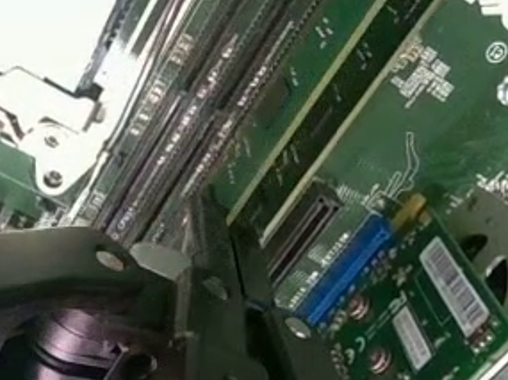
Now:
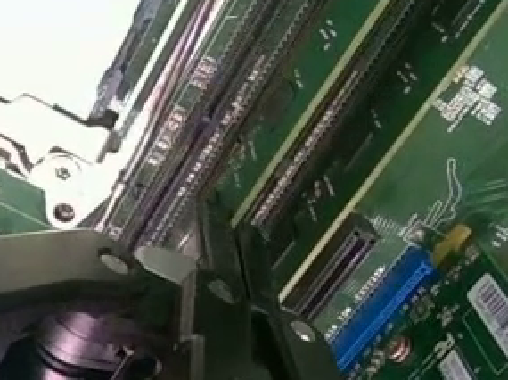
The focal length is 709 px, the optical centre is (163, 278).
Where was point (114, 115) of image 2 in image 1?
[99, 88]
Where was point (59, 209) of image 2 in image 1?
[48, 176]
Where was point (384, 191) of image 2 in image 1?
[347, 162]
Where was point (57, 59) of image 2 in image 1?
[47, 35]
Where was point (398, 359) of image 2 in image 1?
[357, 316]
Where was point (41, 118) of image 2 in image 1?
[32, 90]
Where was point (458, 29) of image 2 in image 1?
[408, 11]
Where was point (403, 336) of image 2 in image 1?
[363, 296]
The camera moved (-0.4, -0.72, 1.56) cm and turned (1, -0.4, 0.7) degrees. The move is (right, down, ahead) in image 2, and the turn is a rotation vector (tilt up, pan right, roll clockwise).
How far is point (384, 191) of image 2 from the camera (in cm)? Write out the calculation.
In image 1: (347, 162)
Lens distortion: small
Corrected for the turn = (347, 162) rotated by (-1, 0.4, -0.7) degrees = (350, 172)
Disparity in x = 350 - 384 = -34 px
Pixels from centre = 350 - 163 = 187 px
Depth = (focal length × move right - pixels from centre × move ahead) / disparity = (709 × (-0.4) - 187 × 1.56) / (-34) = (-283.6 - 291.72) / (-34) = -575.32 / (-34) = 16.9 cm
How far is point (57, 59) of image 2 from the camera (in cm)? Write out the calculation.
In image 1: (47, 35)
Lens distortion: small
Corrected for the turn = (47, 35) rotated by (-1, 0.4, -0.7) degrees = (50, 50)
Disparity in y = 50 - 59 = -9 px, too small to triangulate
Depth ≈ 15.8 cm
